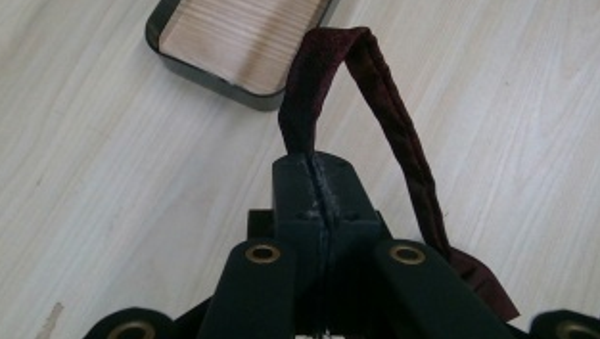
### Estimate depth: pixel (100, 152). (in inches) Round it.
10 inches

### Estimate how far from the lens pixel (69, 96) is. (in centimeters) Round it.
27 centimeters

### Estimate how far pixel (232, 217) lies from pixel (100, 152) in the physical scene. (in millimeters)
97 millimeters

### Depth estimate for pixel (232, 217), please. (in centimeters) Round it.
26 centimeters

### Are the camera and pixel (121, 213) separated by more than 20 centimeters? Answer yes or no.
Yes

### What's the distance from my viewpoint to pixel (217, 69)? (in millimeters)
266 millimeters

